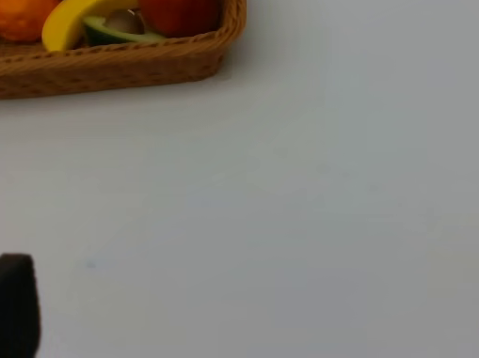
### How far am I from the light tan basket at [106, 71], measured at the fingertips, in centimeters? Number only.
42.0

